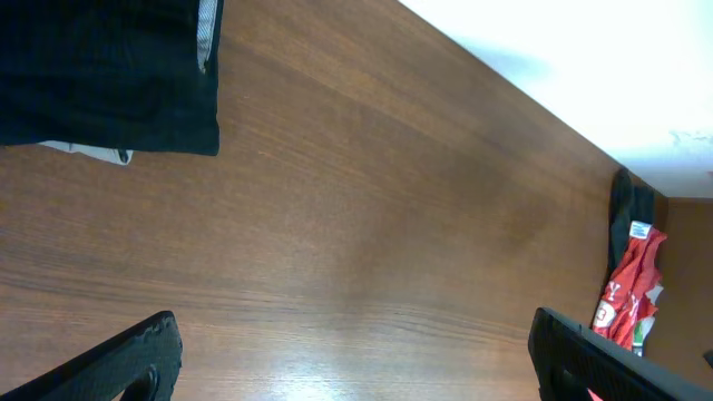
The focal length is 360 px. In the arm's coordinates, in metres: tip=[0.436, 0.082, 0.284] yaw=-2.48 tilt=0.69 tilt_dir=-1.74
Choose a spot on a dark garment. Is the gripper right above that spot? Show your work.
Dark garment: at (107, 87)
Going straight down, the gripper lands at: (194, 231)
Gap right in the image ≈ -0.069 m
Gap up in the image ≈ 0.117 m
Image right, in the arm's axes = (cos(yaw), sin(yaw)) = (cos(-2.48), sin(-2.48)) = (-0.789, -0.614)
Image up, in the arm's axes = (-sin(yaw), cos(yaw)) = (0.614, -0.789)
Move = gap right × image right + gap up × image up = -0.069 × (-0.789, -0.614) + 0.117 × (0.614, -0.789) = (0.126, -0.050) m
New position = tip + move = (0.436, 0.082) + (0.126, -0.050) = (0.562, 0.032) m
Length of the move = √(0.126² + (-0.050)²) = 0.136 m
Lined up (within 0.02 m)? 0.136 ≥ 0.02, so no
